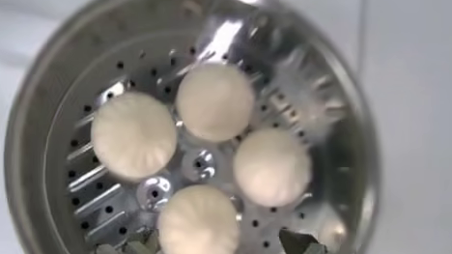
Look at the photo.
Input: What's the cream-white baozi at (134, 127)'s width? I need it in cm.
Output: Roughly 7.3 centimeters
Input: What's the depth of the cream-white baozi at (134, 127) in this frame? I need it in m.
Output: Roughly 0.272 meters
